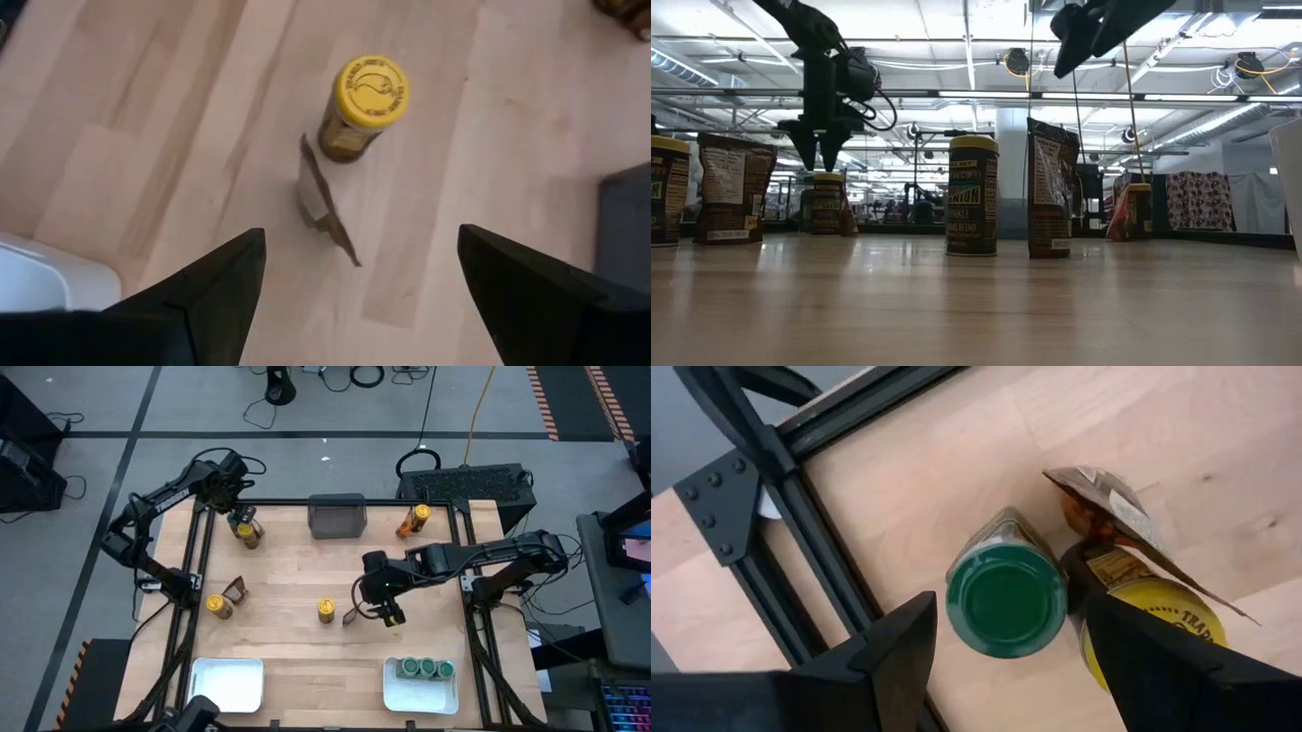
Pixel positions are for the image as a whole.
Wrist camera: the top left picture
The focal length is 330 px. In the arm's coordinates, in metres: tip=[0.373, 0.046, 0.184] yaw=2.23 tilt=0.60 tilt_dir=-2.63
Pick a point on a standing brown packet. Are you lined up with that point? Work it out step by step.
Standing brown packet: pixel (325, 207)
Going straight down, the gripper lands at: (317, 254)
Error right in the image: about -0.003 m
Error up in the image: about 0.026 m
Image right, in the arm's axes = (cos(yaw), sin(yaw)) = (cos(2.23), sin(2.23)) = (-0.612, 0.790)
Image up, in the arm's axes = (-sin(yaw), cos(yaw)) = (-0.790, -0.612)
Move = error right * image right + error up * image up = -0.003 * (-0.612, 0.790) + 0.026 * (-0.790, -0.612) = (-0.019, -0.018) m
Target = tip + move = (0.373, 0.046) + (-0.019, -0.018) = (0.354, 0.028) m
Length of the move = sqrt((-0.019)^2 + (-0.018)^2) = 0.026 m
Lined up (within 0.02 m)? 0.026 >= 0.02, so no
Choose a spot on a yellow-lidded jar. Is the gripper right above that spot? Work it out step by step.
Yellow-lidded jar: pixel (367, 100)
Going straight down, the gripper lands at: (317, 254)
Error right in the image: about 0.022 m
Error up in the image: about 0.093 m
Image right, in the arm's axes = (cos(yaw), sin(yaw)) = (cos(2.23), sin(2.23)) = (-0.612, 0.790)
Image up, in the arm's axes = (-sin(yaw), cos(yaw)) = (-0.790, -0.612)
Move = error right * image right + error up * image up = 0.022 * (-0.612, 0.790) + 0.093 * (-0.790, -0.612) = (-0.087, -0.040) m
Target = tip + move = (0.373, 0.046) + (-0.087, -0.040) = (0.286, 0.006) m
Length of the move = sqrt((-0.087)^2 + (-0.040)^2) = 0.096 m
Lined up (within 0.02 m)? 0.096 >= 0.02, so no
